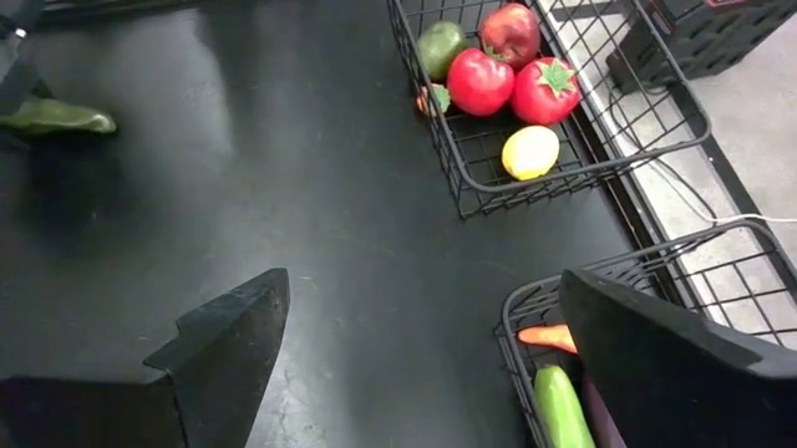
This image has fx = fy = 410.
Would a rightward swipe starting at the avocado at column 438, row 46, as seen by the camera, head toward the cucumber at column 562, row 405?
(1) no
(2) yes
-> (2) yes
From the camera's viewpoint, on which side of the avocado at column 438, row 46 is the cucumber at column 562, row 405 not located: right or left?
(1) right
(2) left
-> (2) left
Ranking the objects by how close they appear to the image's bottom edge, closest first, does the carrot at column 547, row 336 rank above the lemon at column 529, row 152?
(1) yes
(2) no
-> (1) yes
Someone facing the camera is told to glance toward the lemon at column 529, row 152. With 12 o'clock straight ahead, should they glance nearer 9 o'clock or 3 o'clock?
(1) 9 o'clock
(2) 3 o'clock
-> (1) 9 o'clock
